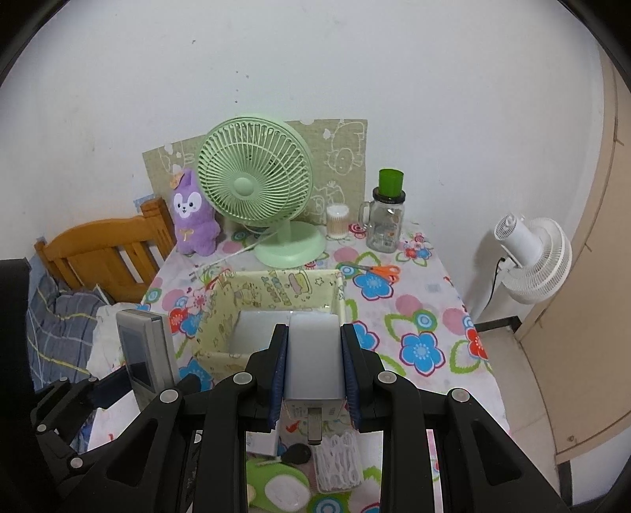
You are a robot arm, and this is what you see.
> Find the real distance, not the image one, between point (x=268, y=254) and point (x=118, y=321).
43.6 cm
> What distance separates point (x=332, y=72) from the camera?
40.5 cm
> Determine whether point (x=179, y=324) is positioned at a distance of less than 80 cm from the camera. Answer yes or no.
yes
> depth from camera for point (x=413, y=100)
44.0 cm
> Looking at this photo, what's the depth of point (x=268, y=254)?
54.8 cm
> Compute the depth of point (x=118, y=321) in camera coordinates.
11.9 cm
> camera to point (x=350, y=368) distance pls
8.2 cm
